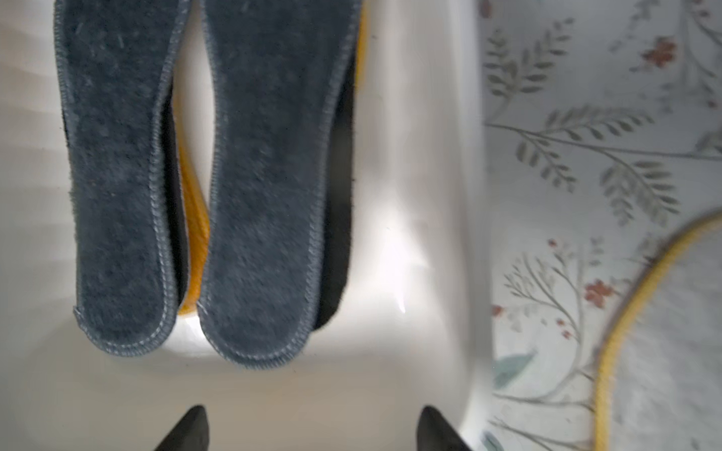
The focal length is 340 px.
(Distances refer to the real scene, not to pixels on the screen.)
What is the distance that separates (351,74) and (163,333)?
158 mm

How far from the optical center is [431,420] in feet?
0.297

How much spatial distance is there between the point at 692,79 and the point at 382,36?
15.1 centimetres

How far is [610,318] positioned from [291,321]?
16.7 cm

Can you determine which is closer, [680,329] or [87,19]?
[87,19]

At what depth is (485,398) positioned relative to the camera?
128 millimetres

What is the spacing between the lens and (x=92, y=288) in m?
0.165

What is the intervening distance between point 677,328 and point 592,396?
0.052m

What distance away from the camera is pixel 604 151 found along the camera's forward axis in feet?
0.634

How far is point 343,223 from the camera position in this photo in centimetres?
16.8

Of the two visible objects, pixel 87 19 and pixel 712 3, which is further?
pixel 712 3

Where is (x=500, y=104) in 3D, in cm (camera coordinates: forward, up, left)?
(19.3, 6.0, -7.2)

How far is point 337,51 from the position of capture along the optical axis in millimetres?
164

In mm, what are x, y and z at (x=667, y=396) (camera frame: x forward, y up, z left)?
(197, -83, -156)

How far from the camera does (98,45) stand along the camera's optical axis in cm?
16.5

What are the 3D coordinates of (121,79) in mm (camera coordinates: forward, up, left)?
(164, 72, 126)

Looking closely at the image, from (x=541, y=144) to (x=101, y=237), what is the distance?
9.39 inches

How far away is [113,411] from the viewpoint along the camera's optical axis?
0.165 metres

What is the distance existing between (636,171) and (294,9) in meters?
0.187

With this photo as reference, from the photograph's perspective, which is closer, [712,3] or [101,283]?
[101,283]

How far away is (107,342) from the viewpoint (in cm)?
16.6
